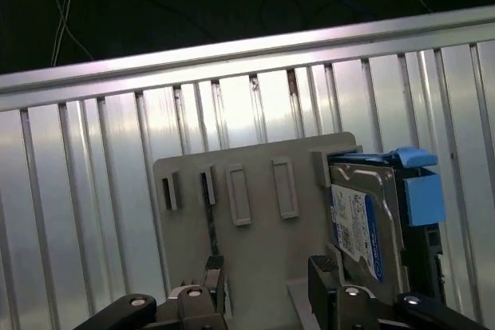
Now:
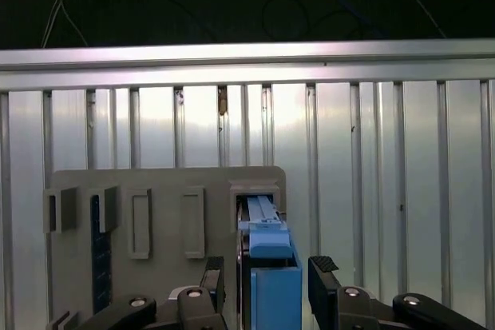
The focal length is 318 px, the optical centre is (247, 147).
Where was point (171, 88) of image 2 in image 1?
[247, 76]
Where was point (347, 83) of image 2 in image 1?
[395, 55]
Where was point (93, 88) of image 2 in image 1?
[179, 84]
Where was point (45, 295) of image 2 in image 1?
[158, 270]
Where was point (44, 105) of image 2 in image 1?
[136, 105]
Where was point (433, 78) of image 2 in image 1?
[466, 42]
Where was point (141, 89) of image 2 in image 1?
[221, 81]
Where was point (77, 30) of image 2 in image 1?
[84, 49]
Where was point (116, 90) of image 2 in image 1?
[199, 84]
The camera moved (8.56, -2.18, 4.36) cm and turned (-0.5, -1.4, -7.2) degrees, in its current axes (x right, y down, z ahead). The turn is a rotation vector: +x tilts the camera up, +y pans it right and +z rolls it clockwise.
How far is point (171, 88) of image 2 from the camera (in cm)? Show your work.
Match in image 1: (247, 76)
Lens distortion: small
Without the rotation = (247, 76) rotated by (0.5, 1.4, 7.2) degrees = (264, 74)
Shift in x = 264 - 171 = 93 px
Pixels from centre = 264 - 247 = 17 px
Depth = (focal length * move right - pixels from centre * move ahead) / shift = (318 * 8.56 - 17 * 4.36) / 93 = (2722.08 - 74.12) / 93 = 2647.96 / 93 = 28.5 cm
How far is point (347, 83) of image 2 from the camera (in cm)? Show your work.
Match in image 1: (395, 55)
Lens distortion: small
Without the rotation = (395, 55) rotated by (0.5, 1.4, 7.2) degrees = (416, 71)
Shift in x = 416 - 347 = 69 px
Pixels from centre = 416 - 247 = 169 px
Depth = (focal length * move right - pixels from centre * move ahead) / shift = (318 * 8.56 - 169 * 4.36) / 69 = (2722.08 - 736.84) / 69 = 1985.24 / 69 = 28.8 cm
